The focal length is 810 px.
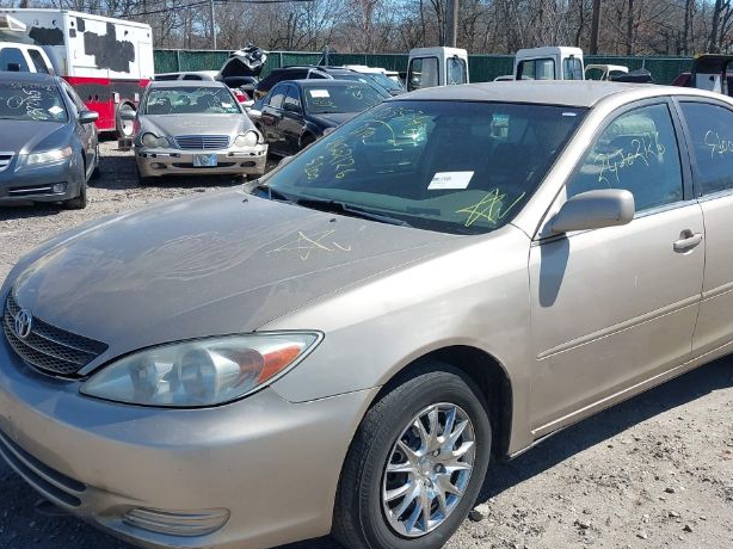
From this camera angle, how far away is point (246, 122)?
39.3ft

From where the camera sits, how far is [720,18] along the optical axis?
3940cm

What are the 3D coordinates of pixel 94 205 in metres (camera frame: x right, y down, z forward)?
(-3.28, -0.82, 10.00)

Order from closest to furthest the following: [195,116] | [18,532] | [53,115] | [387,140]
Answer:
1. [18,532]
2. [387,140]
3. [53,115]
4. [195,116]

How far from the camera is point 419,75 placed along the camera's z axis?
19675 millimetres

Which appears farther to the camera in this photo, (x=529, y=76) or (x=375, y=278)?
(x=529, y=76)

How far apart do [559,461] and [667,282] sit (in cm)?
98

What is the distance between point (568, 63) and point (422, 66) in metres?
3.79

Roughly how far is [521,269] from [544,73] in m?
15.3

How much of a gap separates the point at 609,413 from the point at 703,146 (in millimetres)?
1480

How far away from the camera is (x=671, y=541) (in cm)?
314

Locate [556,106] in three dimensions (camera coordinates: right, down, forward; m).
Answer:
(0.86, -0.76, 3.68)

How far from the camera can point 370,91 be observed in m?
14.3

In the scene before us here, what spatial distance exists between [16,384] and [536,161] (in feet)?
7.16

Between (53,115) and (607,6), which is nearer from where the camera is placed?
(53,115)

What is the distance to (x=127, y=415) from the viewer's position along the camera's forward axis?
96.0 inches

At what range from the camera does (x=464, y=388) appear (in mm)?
2913

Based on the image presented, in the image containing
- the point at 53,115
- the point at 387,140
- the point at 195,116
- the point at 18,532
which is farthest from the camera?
the point at 195,116

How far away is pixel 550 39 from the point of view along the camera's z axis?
3982cm

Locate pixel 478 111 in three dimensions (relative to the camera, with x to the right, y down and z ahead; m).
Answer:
(0.53, -0.77, 3.87)

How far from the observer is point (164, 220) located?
3.68m

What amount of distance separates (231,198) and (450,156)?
1.09 m

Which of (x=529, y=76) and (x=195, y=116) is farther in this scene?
(x=529, y=76)
